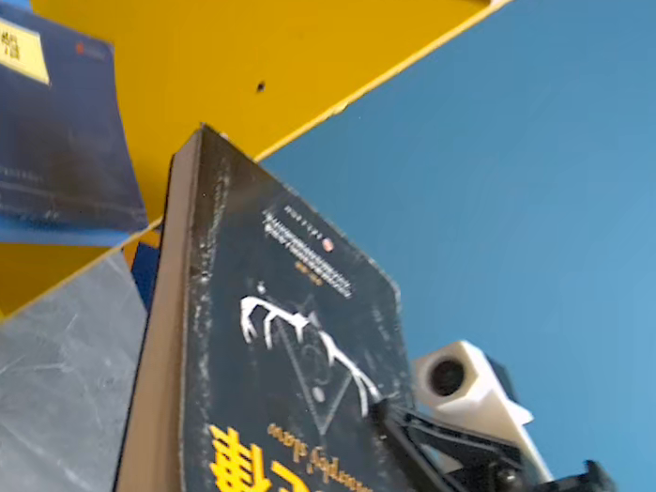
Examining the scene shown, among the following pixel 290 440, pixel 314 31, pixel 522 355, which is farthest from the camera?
pixel 522 355

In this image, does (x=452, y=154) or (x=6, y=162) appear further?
(x=452, y=154)

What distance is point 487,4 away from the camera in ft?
1.365

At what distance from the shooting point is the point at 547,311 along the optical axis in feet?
2.458

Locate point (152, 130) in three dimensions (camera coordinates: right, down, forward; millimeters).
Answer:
(-124, -79, 450)

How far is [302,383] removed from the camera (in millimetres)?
255

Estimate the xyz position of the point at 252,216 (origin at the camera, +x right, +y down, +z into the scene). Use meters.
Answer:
(-0.034, -0.013, 0.289)

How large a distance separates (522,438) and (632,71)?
47.9cm

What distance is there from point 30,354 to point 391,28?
0.354m

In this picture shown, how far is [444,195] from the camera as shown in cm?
77.6

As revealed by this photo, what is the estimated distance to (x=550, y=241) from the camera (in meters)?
0.754

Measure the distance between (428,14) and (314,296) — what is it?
19.5cm

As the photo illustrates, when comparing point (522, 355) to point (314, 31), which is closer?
point (314, 31)

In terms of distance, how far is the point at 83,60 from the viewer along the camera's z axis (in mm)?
420

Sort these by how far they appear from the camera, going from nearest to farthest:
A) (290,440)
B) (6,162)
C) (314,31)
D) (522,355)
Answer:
1. (290,440)
2. (6,162)
3. (314,31)
4. (522,355)

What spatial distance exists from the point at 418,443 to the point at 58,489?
0.309 m

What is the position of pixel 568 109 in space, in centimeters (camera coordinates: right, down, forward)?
(21.0, -11.9, 76.0)

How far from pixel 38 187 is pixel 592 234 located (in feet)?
1.886

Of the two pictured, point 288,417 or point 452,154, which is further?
point 452,154

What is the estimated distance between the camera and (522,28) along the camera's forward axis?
0.773 metres

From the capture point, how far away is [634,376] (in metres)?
0.731

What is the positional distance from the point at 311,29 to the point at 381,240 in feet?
1.238

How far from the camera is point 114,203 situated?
40.3 centimetres
